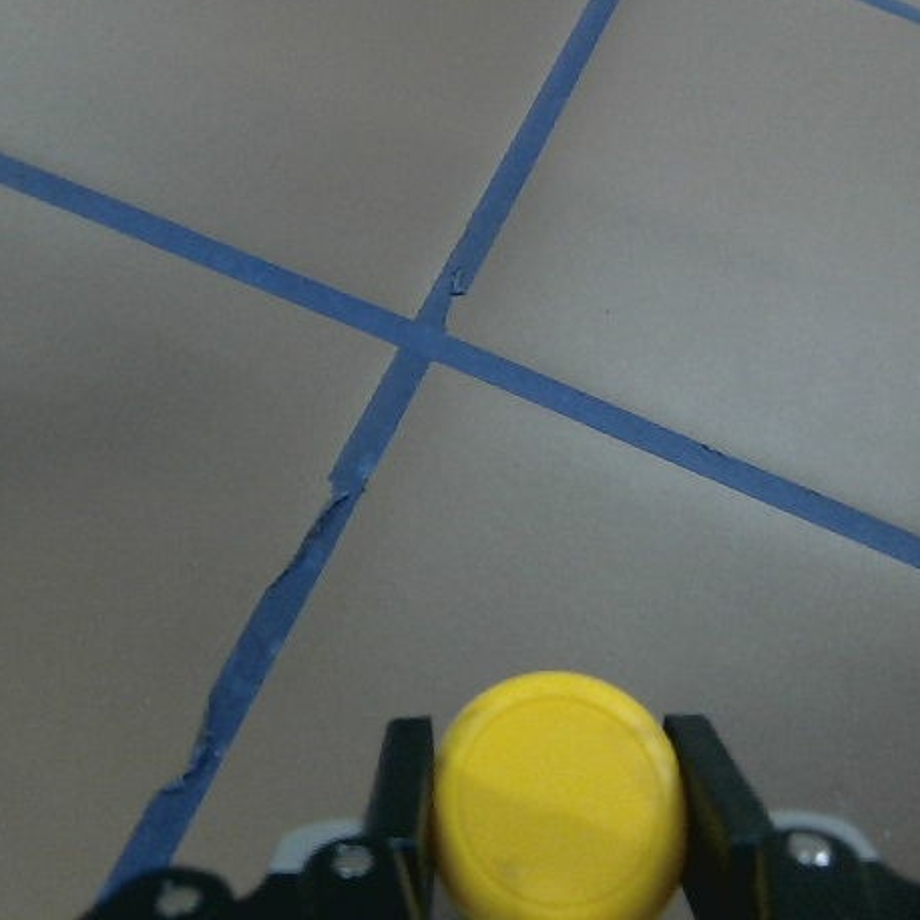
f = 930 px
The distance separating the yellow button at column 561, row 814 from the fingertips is 26 millimeters.
